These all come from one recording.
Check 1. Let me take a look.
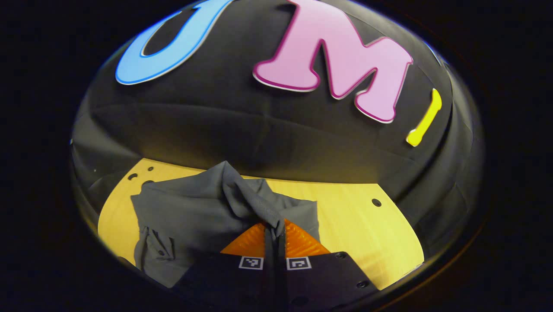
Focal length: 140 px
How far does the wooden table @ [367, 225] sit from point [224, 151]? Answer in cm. about 51.0 cm
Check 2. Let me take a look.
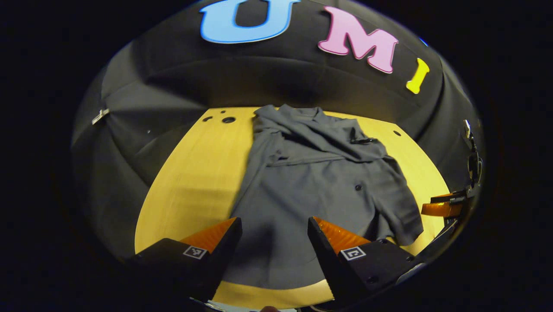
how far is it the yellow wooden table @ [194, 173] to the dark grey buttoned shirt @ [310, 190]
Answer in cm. about 27.1 cm
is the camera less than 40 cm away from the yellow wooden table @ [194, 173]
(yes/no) yes
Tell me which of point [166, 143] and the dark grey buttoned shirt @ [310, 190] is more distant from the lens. point [166, 143]
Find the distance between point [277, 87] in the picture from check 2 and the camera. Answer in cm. about 47.8 cm
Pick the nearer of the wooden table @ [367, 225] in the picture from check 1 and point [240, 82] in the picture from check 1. point [240, 82] in the picture from check 1
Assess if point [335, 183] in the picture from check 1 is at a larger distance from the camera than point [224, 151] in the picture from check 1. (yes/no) yes
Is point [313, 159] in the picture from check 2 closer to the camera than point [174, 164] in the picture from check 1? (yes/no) yes
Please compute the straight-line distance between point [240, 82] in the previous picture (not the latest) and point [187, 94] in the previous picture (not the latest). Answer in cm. about 11.1 cm
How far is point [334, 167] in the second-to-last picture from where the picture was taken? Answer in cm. about 41.3 cm
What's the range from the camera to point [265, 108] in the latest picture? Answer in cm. about 39.1 cm
